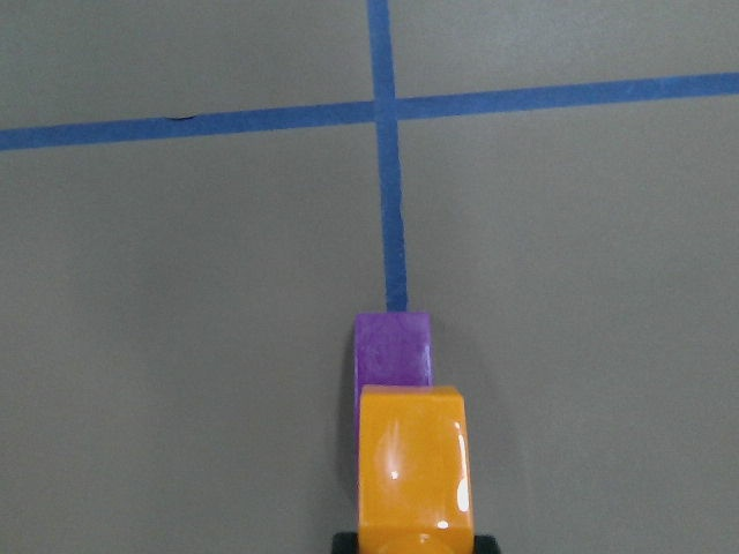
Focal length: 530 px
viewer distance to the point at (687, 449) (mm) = 232
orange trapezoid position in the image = (412, 463)
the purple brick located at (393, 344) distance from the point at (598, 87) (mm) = 149
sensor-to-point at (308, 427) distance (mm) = 241
